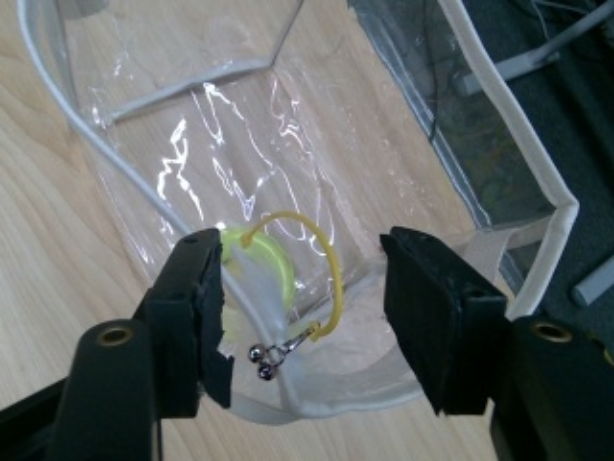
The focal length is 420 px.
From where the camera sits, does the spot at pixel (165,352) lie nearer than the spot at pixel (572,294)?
Yes.

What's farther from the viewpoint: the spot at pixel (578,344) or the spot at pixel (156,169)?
The spot at pixel (156,169).

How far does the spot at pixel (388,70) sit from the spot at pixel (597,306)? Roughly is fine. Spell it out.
One thousand three hundred fifty-one millimetres.

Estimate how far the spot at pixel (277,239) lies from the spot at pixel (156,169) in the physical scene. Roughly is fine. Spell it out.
One hundred twenty-four millimetres.

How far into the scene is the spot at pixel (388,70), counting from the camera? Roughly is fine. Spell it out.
Four hundred eighty-one millimetres.

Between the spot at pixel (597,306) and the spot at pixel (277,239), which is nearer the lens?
The spot at pixel (277,239).

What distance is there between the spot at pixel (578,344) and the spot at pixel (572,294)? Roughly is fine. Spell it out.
One thousand five hundred sixty-two millimetres.

